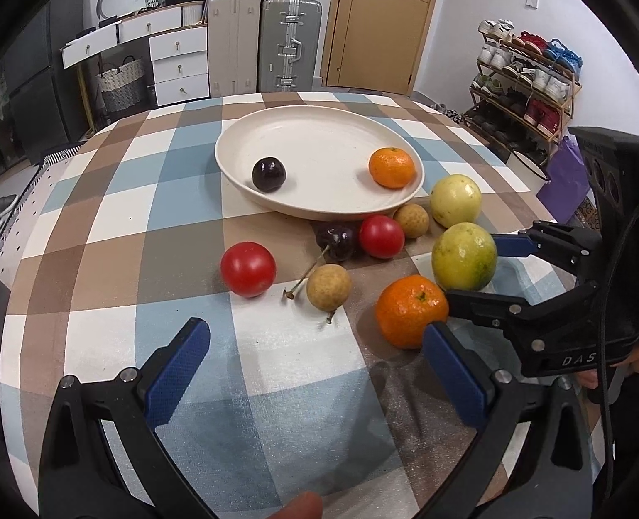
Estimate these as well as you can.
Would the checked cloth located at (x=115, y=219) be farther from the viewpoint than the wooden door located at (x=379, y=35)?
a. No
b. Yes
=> a
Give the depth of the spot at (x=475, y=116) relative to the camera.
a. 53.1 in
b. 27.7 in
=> a
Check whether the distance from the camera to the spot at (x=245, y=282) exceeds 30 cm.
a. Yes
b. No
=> b
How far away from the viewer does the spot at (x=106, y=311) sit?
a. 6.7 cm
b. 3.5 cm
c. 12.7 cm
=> c
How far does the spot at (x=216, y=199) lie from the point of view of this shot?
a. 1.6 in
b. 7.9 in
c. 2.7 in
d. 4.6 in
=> b
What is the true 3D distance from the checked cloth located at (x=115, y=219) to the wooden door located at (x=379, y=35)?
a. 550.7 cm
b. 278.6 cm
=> b
